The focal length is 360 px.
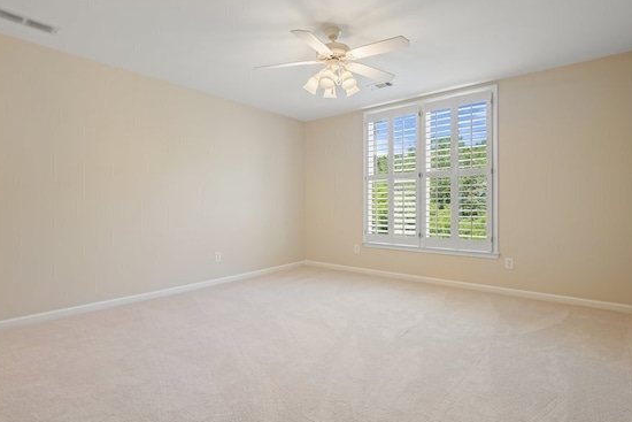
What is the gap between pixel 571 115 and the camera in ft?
12.1

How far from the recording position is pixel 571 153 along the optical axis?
369cm

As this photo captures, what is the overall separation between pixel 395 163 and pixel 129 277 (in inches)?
140

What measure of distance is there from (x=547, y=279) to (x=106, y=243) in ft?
15.2

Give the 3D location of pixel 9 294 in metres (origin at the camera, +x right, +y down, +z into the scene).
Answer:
(-2.62, 0.72, 3.09)

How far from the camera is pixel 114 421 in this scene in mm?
1803

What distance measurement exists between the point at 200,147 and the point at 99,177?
123cm

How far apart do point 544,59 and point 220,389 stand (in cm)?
404

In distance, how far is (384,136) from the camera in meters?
5.13

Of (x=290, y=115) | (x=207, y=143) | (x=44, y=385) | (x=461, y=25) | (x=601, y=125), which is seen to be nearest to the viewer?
(x=44, y=385)

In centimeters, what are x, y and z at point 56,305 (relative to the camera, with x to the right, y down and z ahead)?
(-241, 88, 336)

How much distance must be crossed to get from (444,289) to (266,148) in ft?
10.2

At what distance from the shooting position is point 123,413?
6.12 feet

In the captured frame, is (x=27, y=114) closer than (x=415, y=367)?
No

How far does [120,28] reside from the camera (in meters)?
2.98

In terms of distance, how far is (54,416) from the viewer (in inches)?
72.3

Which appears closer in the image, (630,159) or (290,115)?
(630,159)

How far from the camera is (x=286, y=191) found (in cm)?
575

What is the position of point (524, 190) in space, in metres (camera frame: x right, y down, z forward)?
(2.28, -0.22, 3.98)

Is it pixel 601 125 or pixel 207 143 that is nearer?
pixel 601 125

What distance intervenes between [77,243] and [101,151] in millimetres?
940

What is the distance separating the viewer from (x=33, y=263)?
3227 millimetres

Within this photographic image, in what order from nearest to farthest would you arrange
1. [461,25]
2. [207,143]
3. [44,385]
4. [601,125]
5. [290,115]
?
1. [44,385]
2. [461,25]
3. [601,125]
4. [207,143]
5. [290,115]
